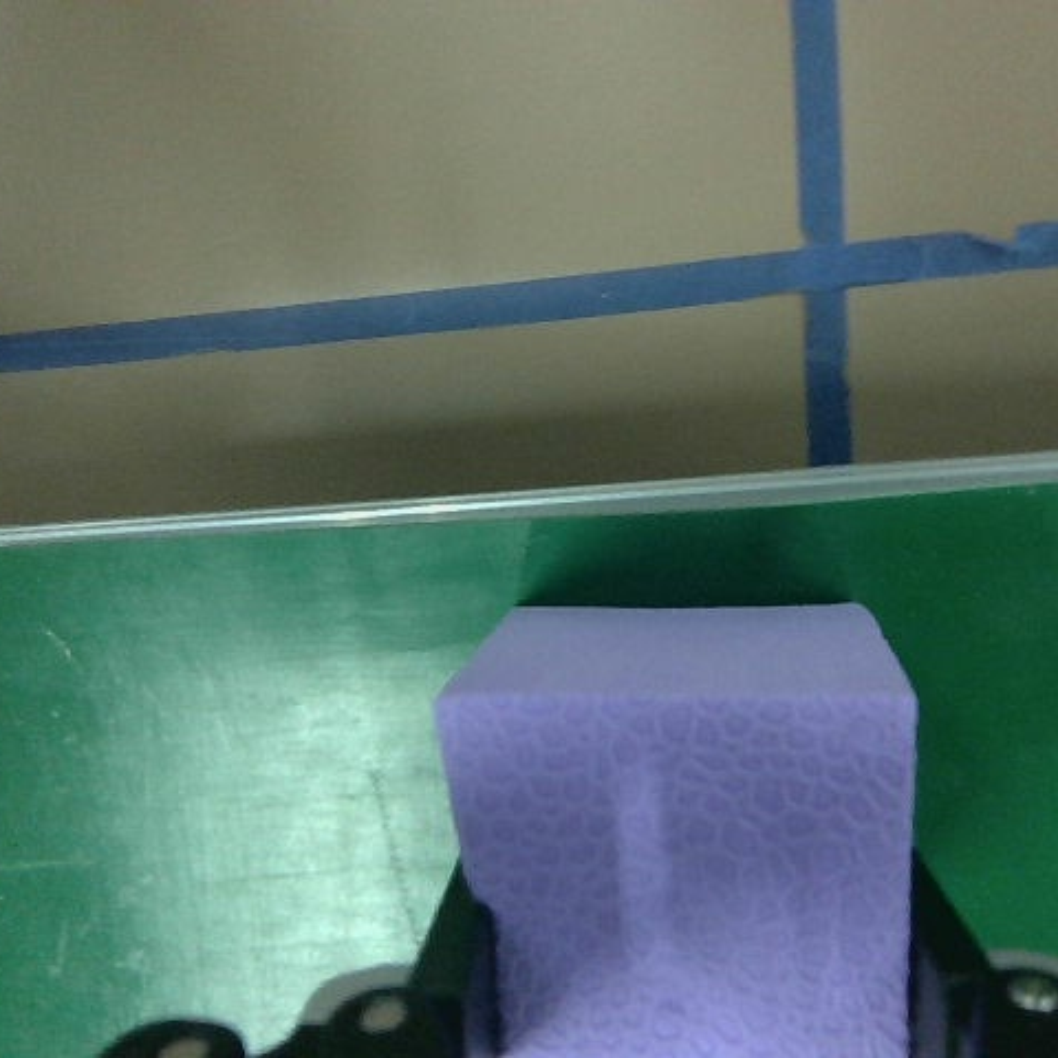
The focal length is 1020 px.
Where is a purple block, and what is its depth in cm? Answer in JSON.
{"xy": [682, 783], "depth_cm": 13.4}
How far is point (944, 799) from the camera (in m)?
0.179
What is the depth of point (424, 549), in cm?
18.6
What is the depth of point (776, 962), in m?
0.137
